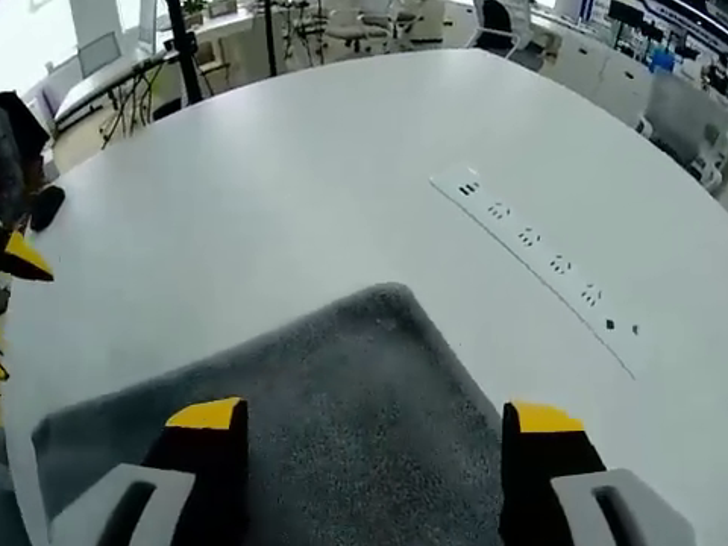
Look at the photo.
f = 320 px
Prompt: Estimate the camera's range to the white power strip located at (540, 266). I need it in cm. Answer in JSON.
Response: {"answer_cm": 25.7}

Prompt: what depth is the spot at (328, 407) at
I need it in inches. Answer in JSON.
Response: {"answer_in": 7.0}

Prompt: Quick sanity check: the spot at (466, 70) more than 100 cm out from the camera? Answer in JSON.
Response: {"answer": false}

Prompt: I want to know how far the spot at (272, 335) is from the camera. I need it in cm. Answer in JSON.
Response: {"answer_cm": 21.1}

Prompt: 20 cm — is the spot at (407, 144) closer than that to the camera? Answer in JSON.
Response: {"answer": false}

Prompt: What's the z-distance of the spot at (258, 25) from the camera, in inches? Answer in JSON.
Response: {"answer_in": 61.3}

